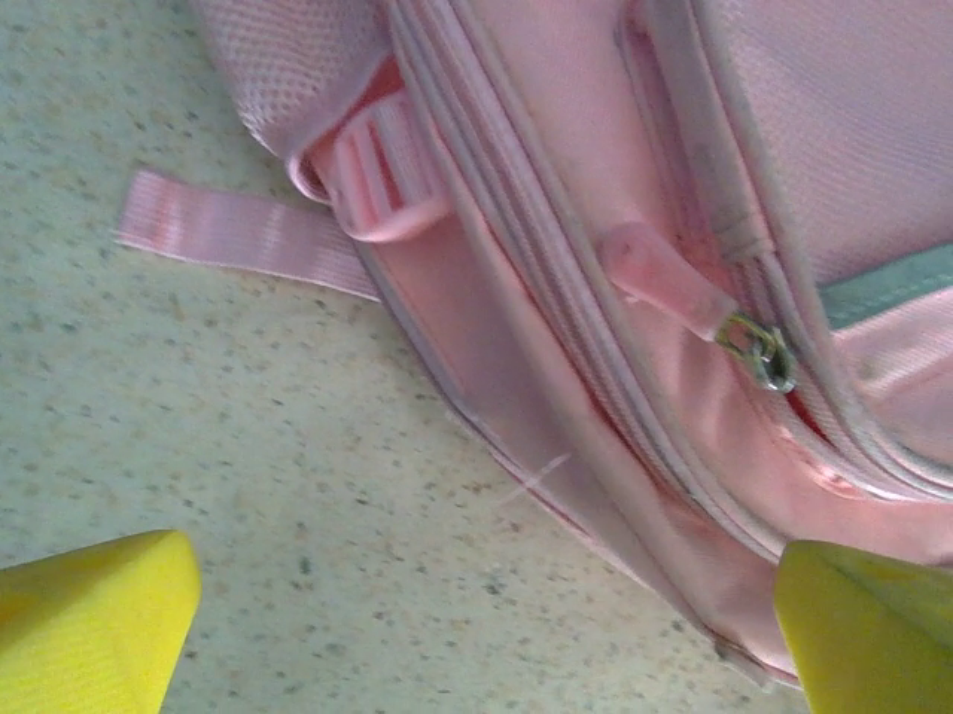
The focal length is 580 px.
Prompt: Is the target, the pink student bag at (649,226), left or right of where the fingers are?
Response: right

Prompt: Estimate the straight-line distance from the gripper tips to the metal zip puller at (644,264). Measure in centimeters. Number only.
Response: 6.9

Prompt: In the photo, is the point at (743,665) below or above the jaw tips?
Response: below

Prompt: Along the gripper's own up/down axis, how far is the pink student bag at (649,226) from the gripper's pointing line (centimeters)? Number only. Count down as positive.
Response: -4.1

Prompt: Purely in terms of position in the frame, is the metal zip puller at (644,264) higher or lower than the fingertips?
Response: higher

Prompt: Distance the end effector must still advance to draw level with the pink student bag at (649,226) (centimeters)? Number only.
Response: 5.6

